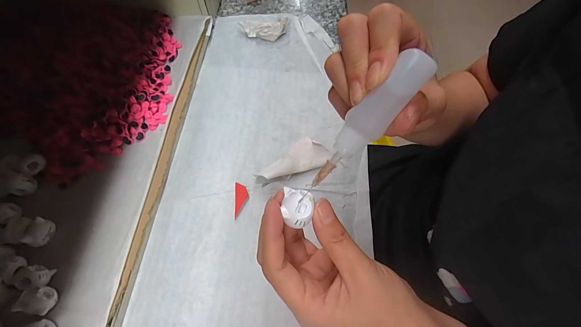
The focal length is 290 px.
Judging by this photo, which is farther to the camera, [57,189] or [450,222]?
[57,189]

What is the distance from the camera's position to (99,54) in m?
0.368

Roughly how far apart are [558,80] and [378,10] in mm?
158

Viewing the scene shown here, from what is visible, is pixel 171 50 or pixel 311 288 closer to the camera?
pixel 311 288

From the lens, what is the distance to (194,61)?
393mm

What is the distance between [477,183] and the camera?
9.55 inches

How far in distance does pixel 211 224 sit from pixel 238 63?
237 millimetres

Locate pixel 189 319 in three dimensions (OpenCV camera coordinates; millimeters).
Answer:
(-92, 142, 261)

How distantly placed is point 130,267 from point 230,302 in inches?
3.95

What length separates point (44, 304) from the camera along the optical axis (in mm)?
243

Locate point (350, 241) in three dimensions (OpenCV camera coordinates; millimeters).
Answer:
(36, 47, 172)

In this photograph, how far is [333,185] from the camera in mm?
321

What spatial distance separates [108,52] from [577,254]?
49.4 cm

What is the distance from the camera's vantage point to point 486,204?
0.228m

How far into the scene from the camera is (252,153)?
34.2 centimetres

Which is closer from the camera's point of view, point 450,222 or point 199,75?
point 450,222

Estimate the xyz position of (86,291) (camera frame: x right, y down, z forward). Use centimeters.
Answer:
(-18.3, 11.5, 25.8)

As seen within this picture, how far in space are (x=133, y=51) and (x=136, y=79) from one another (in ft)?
0.164

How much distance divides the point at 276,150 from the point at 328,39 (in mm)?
222

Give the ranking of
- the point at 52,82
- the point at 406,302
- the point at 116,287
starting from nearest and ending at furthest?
the point at 406,302 < the point at 116,287 < the point at 52,82

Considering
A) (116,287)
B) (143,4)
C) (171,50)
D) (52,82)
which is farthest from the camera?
(143,4)

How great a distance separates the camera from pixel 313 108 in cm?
37.6

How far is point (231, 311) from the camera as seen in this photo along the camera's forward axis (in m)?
0.263
